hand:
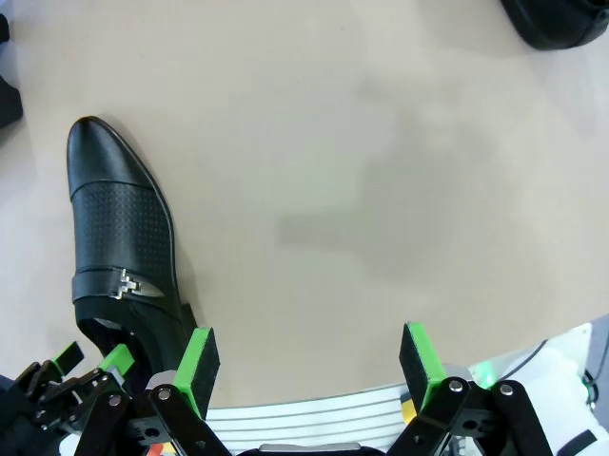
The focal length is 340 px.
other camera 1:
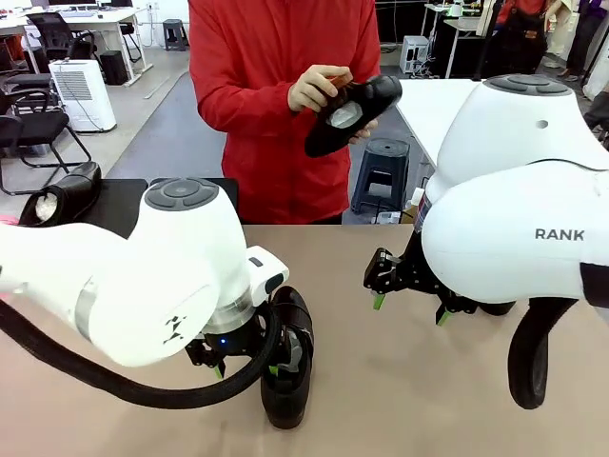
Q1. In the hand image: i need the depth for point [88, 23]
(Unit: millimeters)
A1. 253

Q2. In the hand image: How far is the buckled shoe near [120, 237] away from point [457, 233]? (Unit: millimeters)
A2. 281

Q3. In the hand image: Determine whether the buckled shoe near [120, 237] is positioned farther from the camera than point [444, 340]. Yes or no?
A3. No

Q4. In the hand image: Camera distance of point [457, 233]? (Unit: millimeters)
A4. 276

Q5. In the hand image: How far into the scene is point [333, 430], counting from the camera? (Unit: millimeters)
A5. 536

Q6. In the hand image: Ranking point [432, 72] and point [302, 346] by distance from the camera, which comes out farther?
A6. point [302, 346]

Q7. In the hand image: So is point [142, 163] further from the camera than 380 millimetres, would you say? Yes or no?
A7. No

